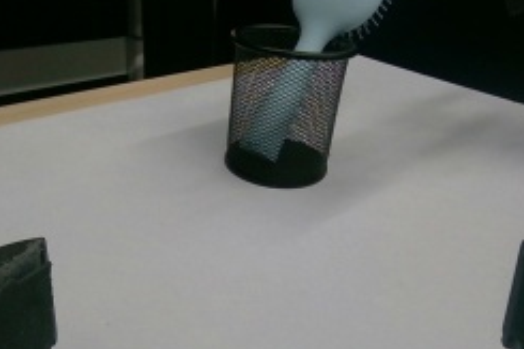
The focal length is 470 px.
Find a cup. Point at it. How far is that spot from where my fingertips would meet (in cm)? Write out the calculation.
Where the fingertips would meet: at (277, 255), depth ≈ 11.4 cm
Cup: at (285, 88), depth ≈ 30.8 cm
Forward = object depth − fingertip depth = 30.8 − 11.4 = 19.4 cm
Right of the fingertips ≈ 2.2 cm
Down from the fingertips ≈ -9.8 cm
Total distance = √(forward² + right² + down²) = √(19.4² + 2.2² + (-9.8)²) = 21.8 cm
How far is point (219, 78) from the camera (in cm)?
62.1
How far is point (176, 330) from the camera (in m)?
0.226
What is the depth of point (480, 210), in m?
0.353
